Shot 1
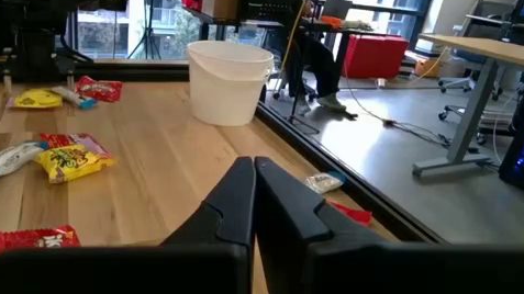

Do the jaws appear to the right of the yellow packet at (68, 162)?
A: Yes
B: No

A

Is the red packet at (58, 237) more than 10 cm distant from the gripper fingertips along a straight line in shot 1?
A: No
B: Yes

B

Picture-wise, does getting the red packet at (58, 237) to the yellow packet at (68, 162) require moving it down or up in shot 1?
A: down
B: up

B

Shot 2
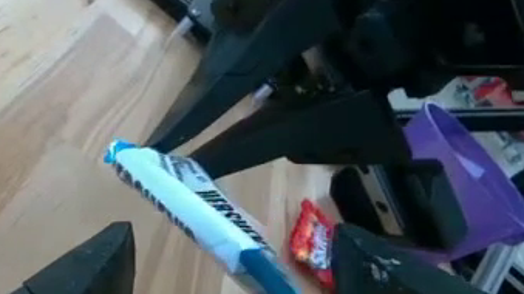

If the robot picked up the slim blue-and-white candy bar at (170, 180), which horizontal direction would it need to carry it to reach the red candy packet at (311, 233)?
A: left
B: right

B

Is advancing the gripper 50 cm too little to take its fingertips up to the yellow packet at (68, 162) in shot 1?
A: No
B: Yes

A

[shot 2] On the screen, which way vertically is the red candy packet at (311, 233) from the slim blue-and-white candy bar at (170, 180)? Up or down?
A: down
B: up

A

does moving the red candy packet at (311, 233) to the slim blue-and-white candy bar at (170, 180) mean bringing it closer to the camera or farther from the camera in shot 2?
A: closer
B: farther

A

